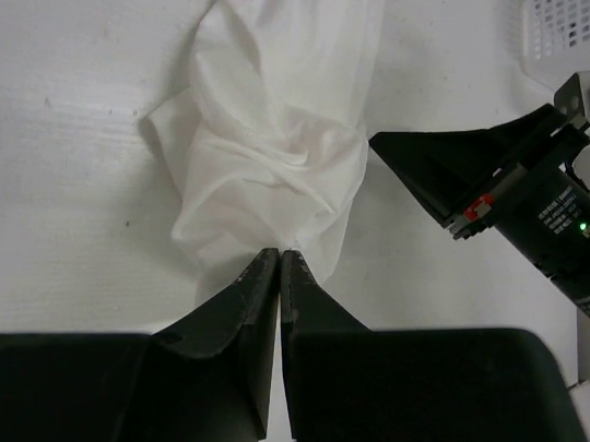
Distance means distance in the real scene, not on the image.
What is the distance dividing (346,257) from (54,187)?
0.210 meters

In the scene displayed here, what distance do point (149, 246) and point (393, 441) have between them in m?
0.231

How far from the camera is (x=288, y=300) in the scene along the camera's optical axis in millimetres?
97

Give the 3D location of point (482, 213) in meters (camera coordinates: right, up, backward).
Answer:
(0.117, 0.005, -0.266)

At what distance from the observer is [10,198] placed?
0.661 feet

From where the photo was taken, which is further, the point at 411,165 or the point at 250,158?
the point at 411,165

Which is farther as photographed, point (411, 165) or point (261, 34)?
point (411, 165)

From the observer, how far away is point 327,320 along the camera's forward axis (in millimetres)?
85

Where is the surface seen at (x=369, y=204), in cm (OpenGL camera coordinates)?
(6.2, 1.4, -35.4)

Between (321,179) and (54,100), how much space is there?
0.144 m

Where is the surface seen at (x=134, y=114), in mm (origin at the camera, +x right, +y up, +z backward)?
(-90, 60, -238)

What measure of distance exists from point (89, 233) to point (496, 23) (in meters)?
0.499

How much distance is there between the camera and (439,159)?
29.3 centimetres

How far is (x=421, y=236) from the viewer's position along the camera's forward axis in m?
0.396

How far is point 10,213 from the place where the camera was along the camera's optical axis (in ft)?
0.661

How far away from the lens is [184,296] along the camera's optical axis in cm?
25.5

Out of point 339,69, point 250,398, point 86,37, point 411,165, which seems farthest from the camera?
point 339,69

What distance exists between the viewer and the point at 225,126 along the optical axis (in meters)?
0.244

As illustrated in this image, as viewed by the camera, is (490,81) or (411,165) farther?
(490,81)

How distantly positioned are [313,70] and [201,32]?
0.276 ft

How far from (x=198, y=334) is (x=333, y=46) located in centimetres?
28.8

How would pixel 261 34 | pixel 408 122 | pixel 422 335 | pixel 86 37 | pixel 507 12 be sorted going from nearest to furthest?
pixel 422 335
pixel 86 37
pixel 261 34
pixel 408 122
pixel 507 12

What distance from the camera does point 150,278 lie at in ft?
0.795
